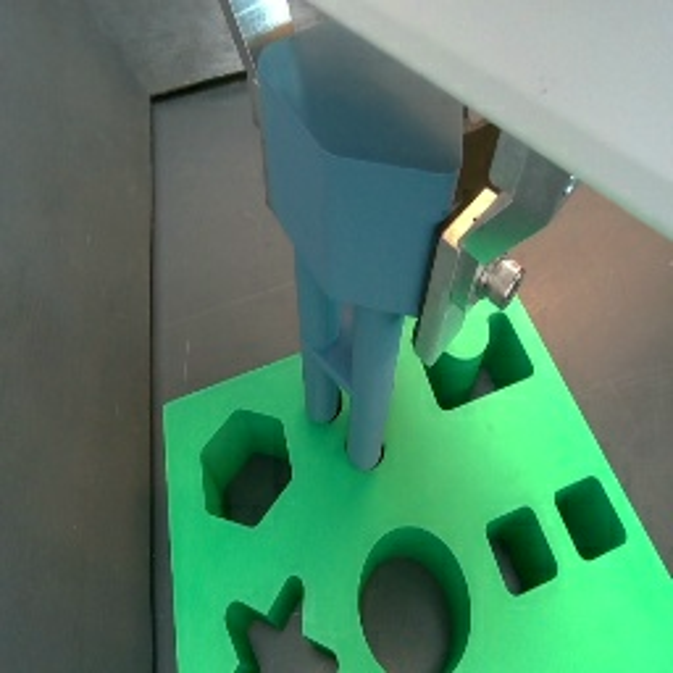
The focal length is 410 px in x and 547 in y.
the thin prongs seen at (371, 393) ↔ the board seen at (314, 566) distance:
7.6 centimetres
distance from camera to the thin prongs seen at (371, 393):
17.9 centimetres
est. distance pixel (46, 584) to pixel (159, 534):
6.6 centimetres
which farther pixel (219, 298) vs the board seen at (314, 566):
Pixel (219, 298)
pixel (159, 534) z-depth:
26.3 centimetres
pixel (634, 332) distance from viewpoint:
30.9 centimetres
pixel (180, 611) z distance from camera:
19.9 centimetres
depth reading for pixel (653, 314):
31.5 centimetres
